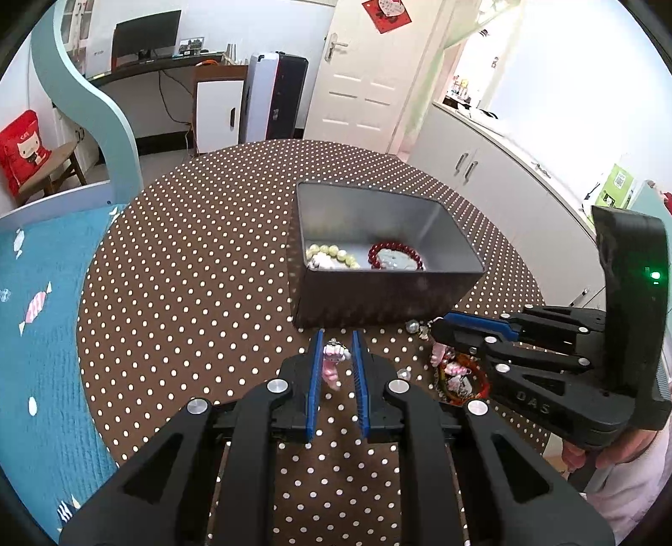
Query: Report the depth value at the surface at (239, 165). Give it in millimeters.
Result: 324
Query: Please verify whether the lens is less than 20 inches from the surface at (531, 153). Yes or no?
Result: no
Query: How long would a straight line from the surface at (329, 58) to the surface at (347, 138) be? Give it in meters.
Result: 0.768
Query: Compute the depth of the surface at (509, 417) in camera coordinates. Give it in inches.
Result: 6.7
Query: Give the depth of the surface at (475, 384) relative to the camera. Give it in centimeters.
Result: 19.0
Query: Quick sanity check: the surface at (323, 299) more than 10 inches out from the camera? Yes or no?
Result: no
